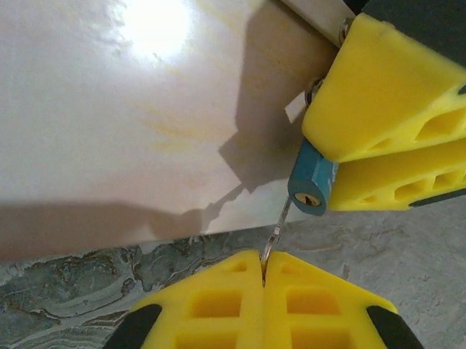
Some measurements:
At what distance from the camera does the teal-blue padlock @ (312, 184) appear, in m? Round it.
It's roughly 0.09 meters from the lens.
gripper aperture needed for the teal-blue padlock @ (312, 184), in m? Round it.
About 0.01 meters.
